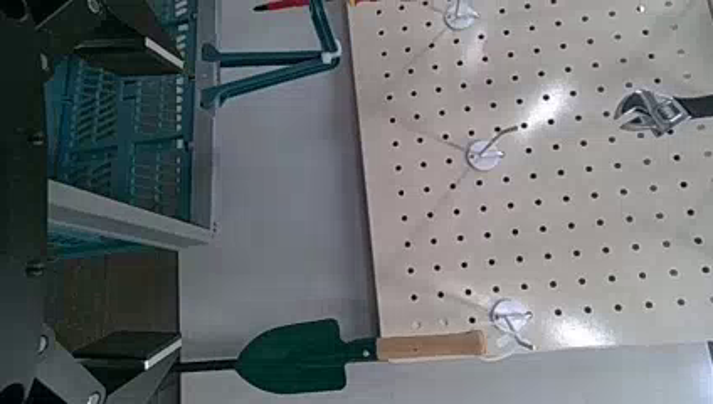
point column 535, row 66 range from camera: 41 centimeters
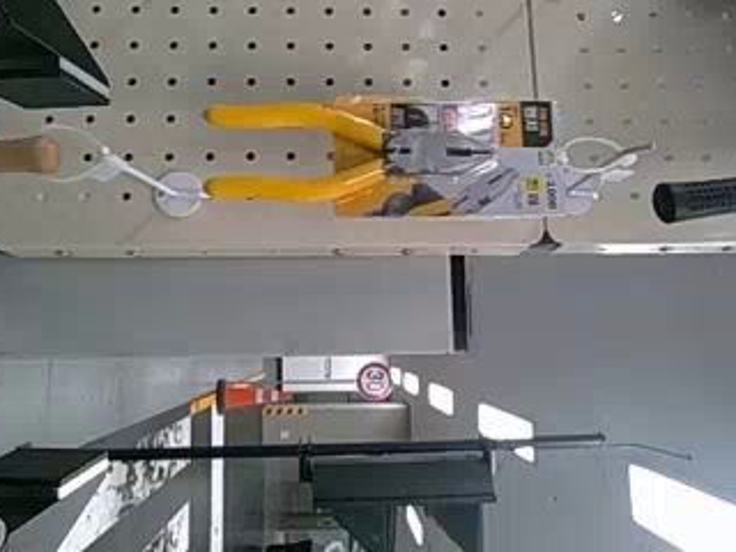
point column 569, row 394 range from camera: 212 centimeters
